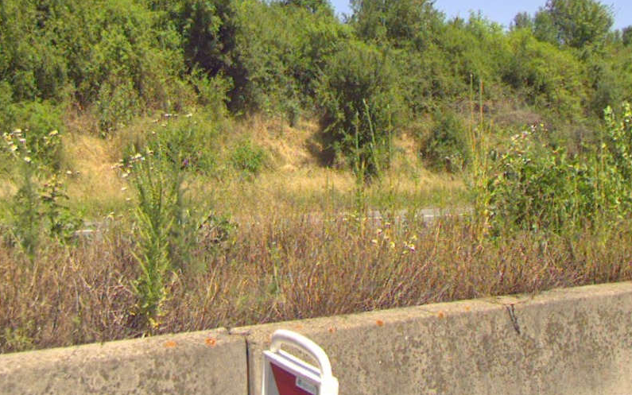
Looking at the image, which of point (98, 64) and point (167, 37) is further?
point (167, 37)

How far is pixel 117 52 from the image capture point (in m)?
28.0

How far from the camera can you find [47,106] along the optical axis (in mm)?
23895

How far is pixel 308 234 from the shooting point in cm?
434

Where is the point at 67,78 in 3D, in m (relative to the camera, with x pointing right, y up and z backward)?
(-8.83, 4.05, -26.83)

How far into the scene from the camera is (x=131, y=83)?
93.5 feet

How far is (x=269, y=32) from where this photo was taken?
3347 centimetres

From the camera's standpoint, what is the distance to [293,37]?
1324 inches

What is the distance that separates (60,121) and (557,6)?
36651 mm

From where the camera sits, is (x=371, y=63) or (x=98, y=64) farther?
(x=371, y=63)

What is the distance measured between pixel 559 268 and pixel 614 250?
27 centimetres

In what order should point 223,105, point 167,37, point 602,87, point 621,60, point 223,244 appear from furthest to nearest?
point 621,60 > point 602,87 > point 223,105 > point 167,37 > point 223,244

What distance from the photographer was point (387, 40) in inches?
1469

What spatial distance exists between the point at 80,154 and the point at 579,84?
1113 inches

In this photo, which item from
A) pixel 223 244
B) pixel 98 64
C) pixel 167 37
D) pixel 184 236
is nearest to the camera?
pixel 184 236

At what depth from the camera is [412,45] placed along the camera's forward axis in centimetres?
3794

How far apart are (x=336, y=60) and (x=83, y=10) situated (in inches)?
380

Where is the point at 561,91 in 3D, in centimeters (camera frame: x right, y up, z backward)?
(1211, 513, -4070)

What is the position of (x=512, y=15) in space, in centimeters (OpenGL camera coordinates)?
(1241, 1124, -5130)

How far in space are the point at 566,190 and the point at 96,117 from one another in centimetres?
2390

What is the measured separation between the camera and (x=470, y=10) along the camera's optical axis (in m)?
47.7

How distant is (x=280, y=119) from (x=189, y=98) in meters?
4.25

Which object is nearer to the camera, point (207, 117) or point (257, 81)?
point (207, 117)
